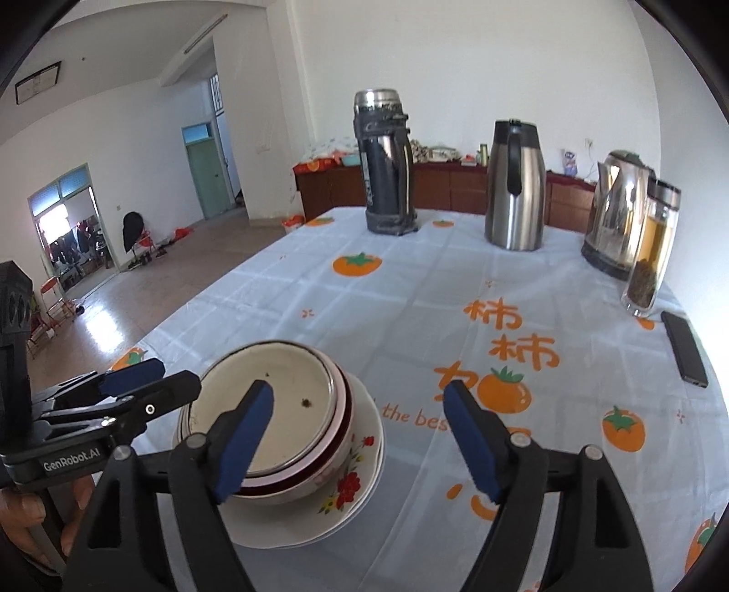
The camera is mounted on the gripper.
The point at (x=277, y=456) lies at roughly 17.6 centimetres from the camera.
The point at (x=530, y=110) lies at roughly 152.1 centimetres from the camera.
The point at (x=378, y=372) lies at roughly 28.8 centimetres from the camera.
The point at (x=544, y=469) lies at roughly 5.8 centimetres from the camera.
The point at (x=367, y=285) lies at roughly 43.4 centimetres from the camera.
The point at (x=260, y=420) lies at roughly 10.2 centimetres from the camera.
